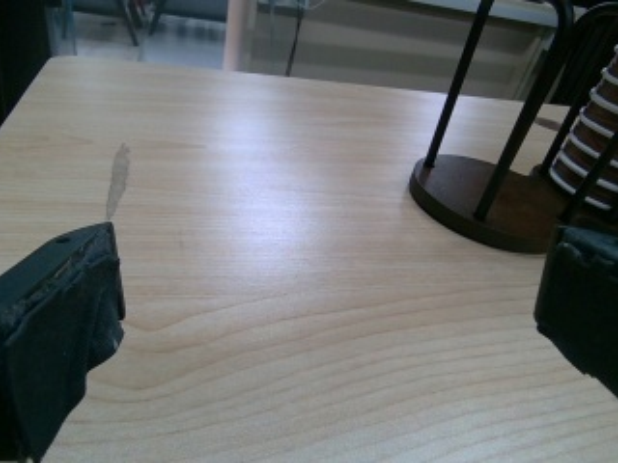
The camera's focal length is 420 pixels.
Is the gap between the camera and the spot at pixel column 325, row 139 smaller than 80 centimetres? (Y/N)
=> Y
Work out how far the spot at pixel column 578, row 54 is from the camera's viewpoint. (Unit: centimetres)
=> ~143.2 centimetres
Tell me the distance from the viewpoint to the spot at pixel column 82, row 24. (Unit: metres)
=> ~3.004 metres
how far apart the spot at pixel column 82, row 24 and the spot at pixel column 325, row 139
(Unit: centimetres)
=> ~348.5 centimetres
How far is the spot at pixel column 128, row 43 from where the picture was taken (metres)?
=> ~2.843 metres
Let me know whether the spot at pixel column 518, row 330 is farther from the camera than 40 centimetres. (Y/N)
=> N
